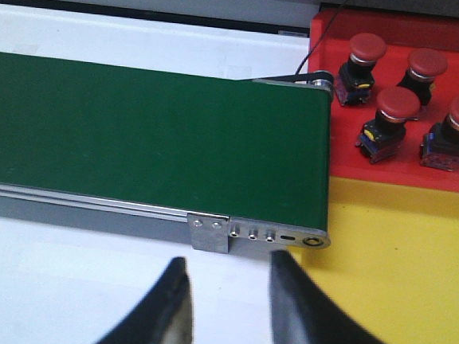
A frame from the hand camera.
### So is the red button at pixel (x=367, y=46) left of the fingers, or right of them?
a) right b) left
a

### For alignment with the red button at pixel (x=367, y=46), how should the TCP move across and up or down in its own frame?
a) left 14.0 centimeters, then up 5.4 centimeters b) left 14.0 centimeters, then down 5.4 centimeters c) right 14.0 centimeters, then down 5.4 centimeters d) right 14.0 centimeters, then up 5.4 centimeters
d

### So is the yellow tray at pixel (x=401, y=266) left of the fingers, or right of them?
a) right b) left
a

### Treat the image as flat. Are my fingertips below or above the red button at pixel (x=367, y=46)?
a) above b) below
b

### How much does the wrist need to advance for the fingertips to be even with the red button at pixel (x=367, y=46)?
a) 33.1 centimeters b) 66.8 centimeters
a

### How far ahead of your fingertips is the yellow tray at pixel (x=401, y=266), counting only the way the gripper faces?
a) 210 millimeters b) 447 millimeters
a

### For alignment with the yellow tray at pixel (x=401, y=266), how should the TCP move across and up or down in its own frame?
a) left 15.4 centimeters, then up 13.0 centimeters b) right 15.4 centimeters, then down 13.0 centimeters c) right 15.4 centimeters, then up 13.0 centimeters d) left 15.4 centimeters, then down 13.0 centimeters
b

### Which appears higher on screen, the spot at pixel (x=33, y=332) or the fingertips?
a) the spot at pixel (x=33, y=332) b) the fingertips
b

